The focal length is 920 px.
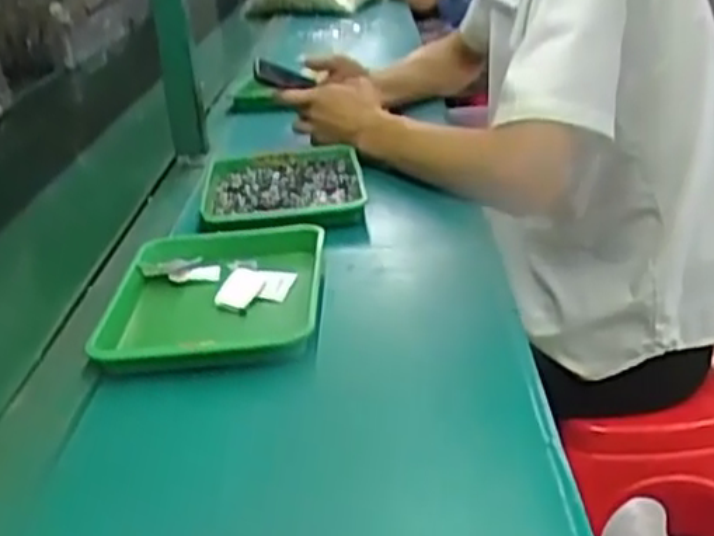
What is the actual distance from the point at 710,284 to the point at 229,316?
615 millimetres

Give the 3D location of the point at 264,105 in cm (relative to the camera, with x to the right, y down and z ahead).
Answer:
(-14.0, -24.6, 140.1)

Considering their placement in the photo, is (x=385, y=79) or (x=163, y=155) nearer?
(x=163, y=155)

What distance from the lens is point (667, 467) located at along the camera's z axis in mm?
1129

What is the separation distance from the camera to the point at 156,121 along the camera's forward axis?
3.612 ft

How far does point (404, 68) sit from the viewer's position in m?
1.37

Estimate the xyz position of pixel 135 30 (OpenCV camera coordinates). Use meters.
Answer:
(-0.568, -0.609, 2.364)

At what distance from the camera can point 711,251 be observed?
105.4cm

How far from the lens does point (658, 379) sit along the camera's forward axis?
1113 millimetres

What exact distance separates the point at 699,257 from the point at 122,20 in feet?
5.88

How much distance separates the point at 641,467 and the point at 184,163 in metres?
0.68

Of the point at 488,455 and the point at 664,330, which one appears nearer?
the point at 488,455

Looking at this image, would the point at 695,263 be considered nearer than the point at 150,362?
No

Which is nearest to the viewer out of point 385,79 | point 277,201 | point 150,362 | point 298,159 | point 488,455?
point 488,455

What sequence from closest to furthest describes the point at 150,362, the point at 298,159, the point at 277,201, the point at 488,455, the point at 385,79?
the point at 488,455 < the point at 150,362 < the point at 277,201 < the point at 298,159 < the point at 385,79

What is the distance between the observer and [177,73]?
43.30 inches

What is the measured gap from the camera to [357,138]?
114.8 centimetres

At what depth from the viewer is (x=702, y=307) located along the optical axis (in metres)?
1.08

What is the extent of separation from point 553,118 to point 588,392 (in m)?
0.39

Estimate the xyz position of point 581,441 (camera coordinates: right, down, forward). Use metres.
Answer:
(0.274, 0.212, 1.132)

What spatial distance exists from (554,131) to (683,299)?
0.31 m

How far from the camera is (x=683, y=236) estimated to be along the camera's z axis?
106.3 centimetres

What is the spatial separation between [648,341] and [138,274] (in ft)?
1.98
